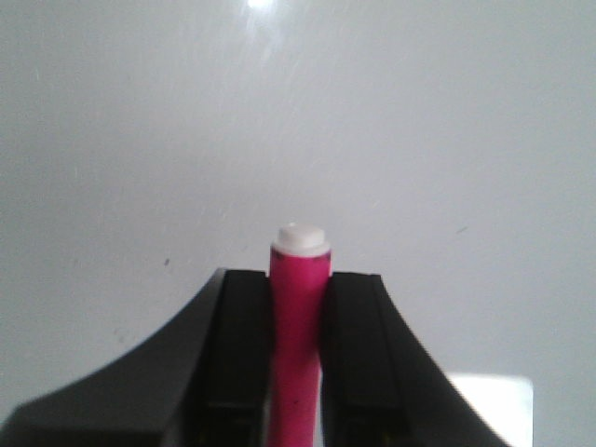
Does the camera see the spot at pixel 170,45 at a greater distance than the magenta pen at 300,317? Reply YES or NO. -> YES.
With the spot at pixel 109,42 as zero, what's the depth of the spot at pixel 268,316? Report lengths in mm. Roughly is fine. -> Roughly -107 mm.
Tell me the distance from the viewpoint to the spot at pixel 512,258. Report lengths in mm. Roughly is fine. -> Roughly 210 mm.
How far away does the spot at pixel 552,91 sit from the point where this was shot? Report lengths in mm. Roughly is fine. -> Roughly 214 mm.
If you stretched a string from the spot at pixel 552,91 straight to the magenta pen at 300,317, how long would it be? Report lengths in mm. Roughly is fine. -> Roughly 177 mm.
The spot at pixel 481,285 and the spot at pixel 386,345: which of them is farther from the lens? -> The spot at pixel 481,285.
